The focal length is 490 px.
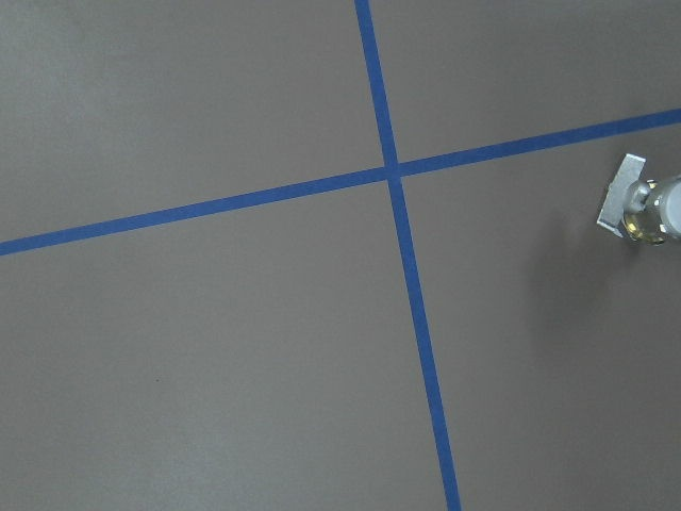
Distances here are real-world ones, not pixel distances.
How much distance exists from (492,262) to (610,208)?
0.091 m

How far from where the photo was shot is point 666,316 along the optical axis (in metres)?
0.361

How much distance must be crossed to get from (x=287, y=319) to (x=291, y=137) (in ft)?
0.453

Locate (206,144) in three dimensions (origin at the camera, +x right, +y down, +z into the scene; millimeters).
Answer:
(-102, -86, 376)

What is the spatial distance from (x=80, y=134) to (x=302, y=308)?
0.218m

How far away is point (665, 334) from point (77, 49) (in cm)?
49.2

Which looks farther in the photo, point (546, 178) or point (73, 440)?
point (73, 440)

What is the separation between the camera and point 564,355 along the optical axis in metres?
0.367

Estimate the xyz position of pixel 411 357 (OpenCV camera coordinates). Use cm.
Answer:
(5.3, 7.5, 37.3)

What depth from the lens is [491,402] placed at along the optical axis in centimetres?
37.2

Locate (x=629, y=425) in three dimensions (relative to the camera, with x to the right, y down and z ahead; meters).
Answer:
(0.215, 0.125, 0.366)

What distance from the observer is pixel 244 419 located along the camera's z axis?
15.13 inches

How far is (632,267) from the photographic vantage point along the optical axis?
36.1cm

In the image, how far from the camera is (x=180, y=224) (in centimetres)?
38.0

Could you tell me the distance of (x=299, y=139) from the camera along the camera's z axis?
0.371 meters

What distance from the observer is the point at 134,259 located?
0.384m

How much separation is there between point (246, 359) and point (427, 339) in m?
0.140

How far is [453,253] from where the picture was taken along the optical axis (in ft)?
1.211

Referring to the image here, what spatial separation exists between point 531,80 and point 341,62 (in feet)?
0.458

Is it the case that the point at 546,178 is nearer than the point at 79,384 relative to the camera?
Yes

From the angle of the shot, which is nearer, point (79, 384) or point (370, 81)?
point (370, 81)
